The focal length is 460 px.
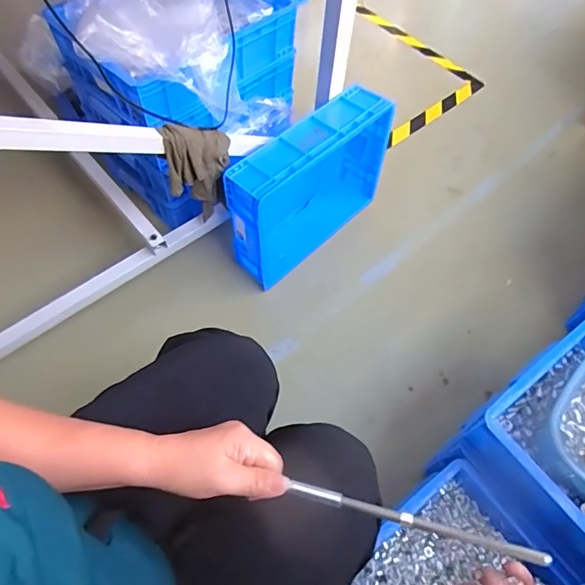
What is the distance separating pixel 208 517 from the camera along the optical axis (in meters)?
0.472

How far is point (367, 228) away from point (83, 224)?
80.7cm

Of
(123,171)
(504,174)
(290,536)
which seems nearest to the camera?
(290,536)

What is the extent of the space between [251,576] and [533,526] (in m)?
0.438

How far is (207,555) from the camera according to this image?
0.452 m

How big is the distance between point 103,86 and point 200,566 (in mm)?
864

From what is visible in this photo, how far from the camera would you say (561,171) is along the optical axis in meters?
1.476

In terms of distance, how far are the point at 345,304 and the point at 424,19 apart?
1444mm

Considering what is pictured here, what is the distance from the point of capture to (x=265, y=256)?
107.4 centimetres

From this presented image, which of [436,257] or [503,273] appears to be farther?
[503,273]

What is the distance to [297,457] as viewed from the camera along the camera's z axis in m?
0.502

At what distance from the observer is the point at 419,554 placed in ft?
2.150

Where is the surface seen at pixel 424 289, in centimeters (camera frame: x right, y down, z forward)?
(28.4, -0.6, 99.1)

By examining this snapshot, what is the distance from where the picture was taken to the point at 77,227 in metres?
1.216

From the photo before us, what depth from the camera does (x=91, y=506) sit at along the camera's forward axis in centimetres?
41.4

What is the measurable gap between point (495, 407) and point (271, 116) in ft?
2.545

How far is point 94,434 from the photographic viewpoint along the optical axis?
399 millimetres

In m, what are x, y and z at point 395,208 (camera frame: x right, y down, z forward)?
(0.312, -0.254, 1.391)

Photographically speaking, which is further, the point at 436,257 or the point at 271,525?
the point at 436,257

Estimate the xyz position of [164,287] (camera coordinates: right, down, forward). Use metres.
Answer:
(-0.296, -0.012, 1.065)

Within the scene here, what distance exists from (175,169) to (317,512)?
59.6 centimetres

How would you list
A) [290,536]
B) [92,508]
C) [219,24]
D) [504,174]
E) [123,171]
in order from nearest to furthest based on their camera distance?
[92,508]
[290,536]
[219,24]
[123,171]
[504,174]

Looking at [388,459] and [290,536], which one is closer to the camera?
[290,536]
